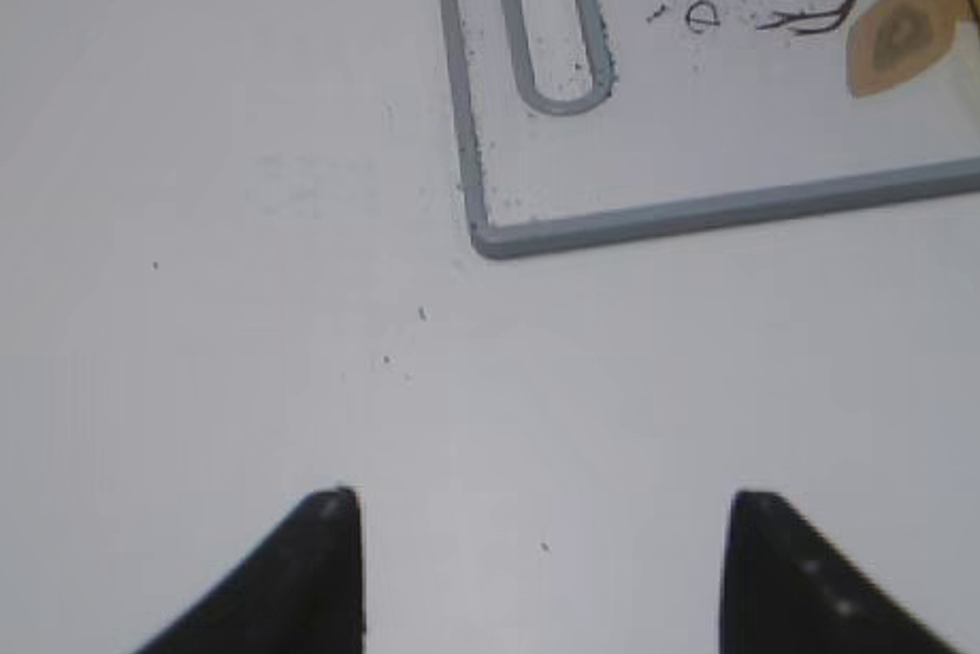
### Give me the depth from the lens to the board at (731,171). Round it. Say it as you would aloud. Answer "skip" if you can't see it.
Forty centimetres.

